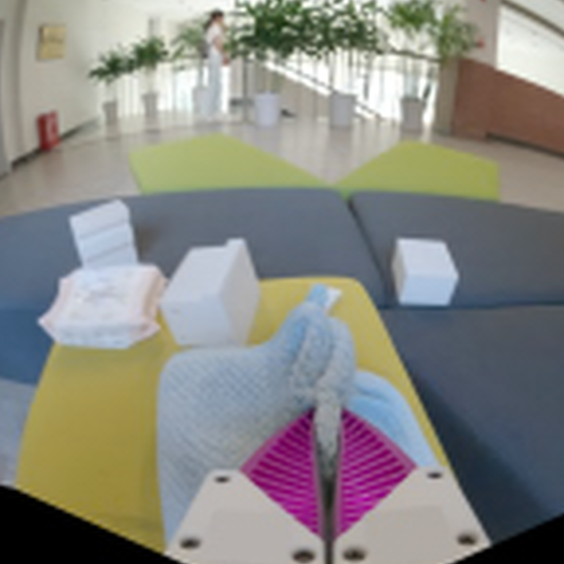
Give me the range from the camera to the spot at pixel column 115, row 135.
408.4 cm

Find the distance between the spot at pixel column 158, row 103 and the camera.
533.4 cm

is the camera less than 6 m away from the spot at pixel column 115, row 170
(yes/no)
Yes

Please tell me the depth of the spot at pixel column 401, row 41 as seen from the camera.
332.5 cm

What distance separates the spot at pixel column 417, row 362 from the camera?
39.8 cm

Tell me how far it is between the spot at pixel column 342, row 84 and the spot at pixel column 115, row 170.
315.6 cm

